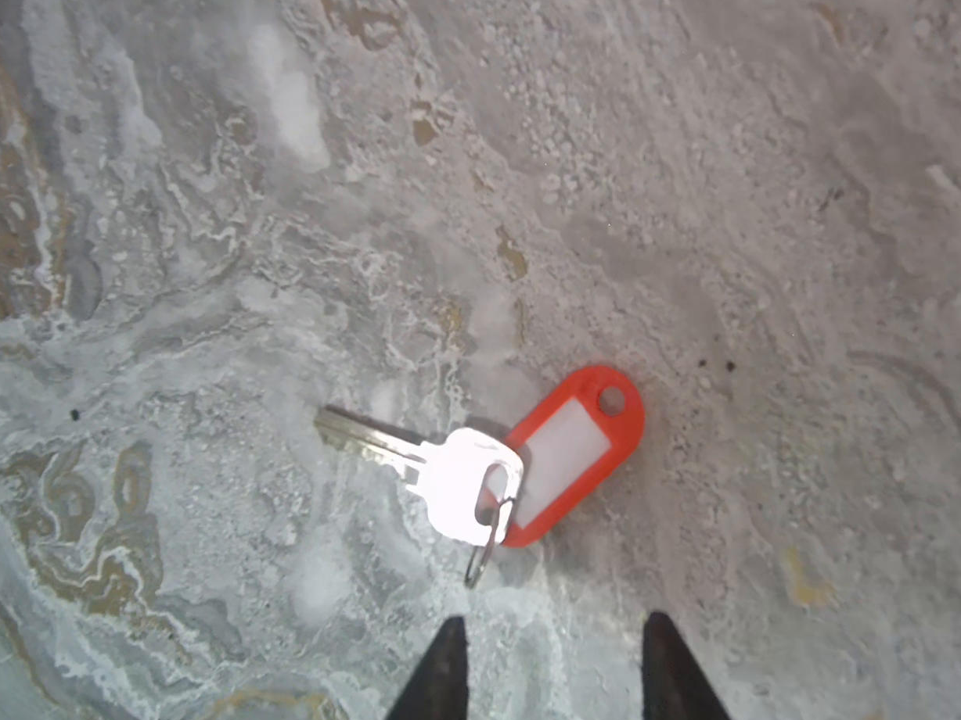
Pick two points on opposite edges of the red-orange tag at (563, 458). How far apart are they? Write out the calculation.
True span: about 2.2 cm
Edge pixels: (525, 419), (592, 489)
Span in the image = sqrt((592 - 525)^2 + (489 - 419)^2) = 97 px
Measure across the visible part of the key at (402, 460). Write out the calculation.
True span: about 5.3 cm
Edge pixels: (315, 426), (515, 504)
Span in the image = sqrt((515 - 315)^2 + (504 - 426)^2) = 215 px
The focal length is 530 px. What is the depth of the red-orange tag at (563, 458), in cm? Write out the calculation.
Depth = focal length * true span / span in the image = 530 * 2.2 / 97 = 12.0 cm
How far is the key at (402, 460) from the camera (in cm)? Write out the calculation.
Depth = focal length * true span / span in the image = 530 * 5.3 / 215 = 13.1 cm
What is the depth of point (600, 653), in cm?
12.9
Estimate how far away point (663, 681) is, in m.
0.077
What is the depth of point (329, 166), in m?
0.124
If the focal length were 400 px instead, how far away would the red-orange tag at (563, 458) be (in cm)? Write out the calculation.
Depth = focal length * true span / span in the image = 400 * 2.2 / 97 = 9.1 cm
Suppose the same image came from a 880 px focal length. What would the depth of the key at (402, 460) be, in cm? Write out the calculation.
Depth = focal length * true span / span in the image = 880 * 5.3 / 215 = 21.7 cm
